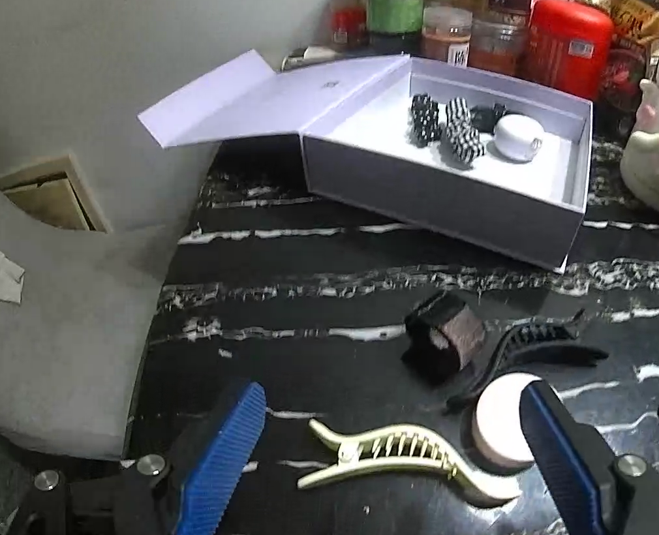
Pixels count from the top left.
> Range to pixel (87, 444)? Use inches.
The depth is 20.1 in.
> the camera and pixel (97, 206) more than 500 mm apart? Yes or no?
yes
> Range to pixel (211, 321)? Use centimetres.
Maybe 27.0 cm.
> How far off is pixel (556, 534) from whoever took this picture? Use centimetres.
The camera is 14.9 cm from pixel (556, 534).
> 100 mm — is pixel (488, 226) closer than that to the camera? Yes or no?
no
